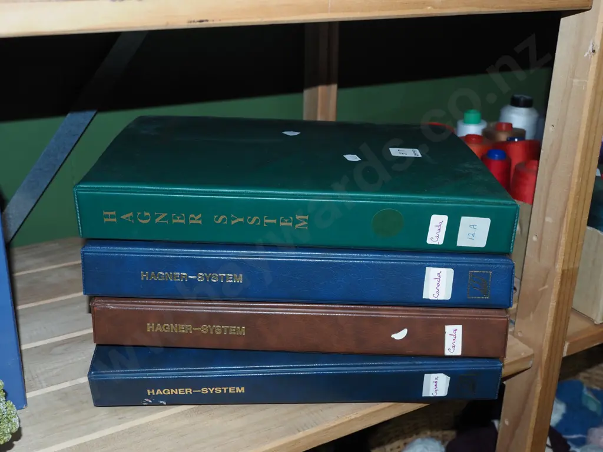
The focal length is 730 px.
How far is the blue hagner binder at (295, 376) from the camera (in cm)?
66.2
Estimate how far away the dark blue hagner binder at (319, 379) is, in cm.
66.2
